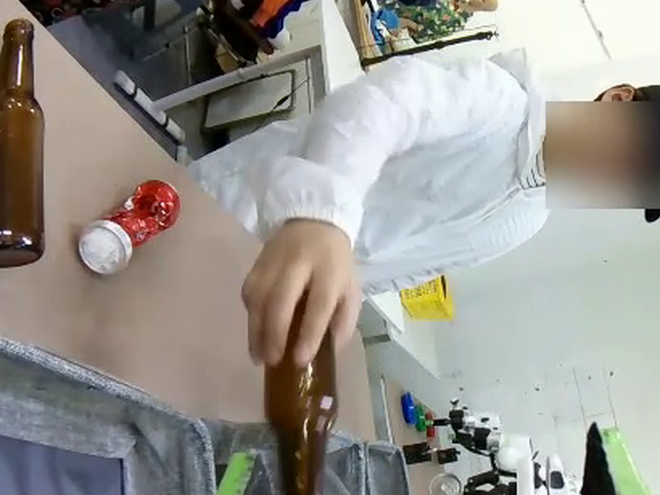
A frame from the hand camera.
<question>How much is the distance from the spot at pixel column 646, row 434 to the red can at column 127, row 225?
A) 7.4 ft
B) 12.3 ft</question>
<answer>B</answer>
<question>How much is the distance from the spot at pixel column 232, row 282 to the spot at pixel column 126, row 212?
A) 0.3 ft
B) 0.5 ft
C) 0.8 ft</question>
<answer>C</answer>
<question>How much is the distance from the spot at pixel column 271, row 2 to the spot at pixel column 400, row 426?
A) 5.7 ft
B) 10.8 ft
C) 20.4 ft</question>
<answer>A</answer>
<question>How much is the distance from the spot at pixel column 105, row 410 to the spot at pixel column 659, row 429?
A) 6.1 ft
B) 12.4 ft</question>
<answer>B</answer>
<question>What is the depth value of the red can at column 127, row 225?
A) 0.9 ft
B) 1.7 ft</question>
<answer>B</answer>
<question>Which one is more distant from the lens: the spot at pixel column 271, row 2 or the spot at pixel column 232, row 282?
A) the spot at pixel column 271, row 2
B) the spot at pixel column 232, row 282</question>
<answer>A</answer>
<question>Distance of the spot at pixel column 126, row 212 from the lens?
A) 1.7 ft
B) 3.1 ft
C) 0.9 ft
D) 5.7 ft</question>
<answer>A</answer>
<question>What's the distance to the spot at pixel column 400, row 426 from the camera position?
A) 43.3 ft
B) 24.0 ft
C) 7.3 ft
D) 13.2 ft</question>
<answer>C</answer>
